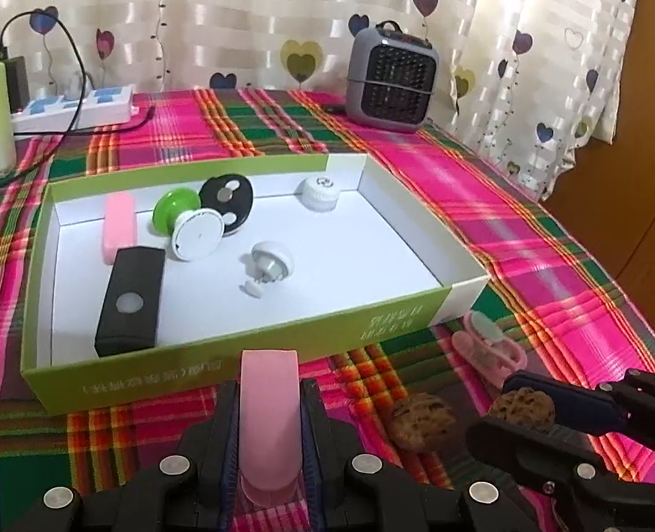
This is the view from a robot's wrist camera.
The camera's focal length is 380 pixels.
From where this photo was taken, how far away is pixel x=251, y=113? 0.437 m
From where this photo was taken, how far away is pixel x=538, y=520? 0.137 m
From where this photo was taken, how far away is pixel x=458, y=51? 0.581 m
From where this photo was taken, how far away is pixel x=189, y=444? 0.081 m
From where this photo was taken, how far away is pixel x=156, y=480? 0.064 m
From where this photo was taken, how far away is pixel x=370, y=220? 0.289 m
